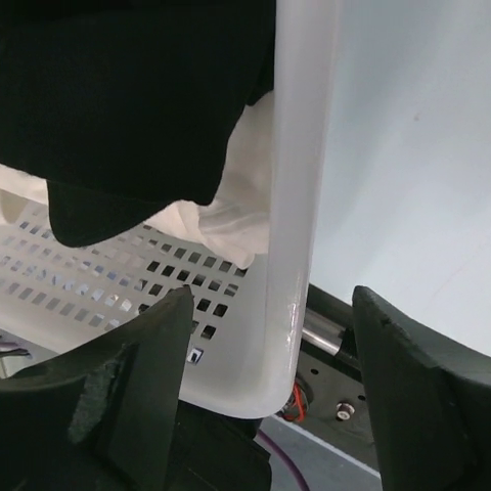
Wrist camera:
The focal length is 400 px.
toward the white cloth at (232,210), the camera-relative depth direction for the white basket at (299,153): farther
The correct sideways move for the gripper to avoid the white cloth at (232,210) is to the right.
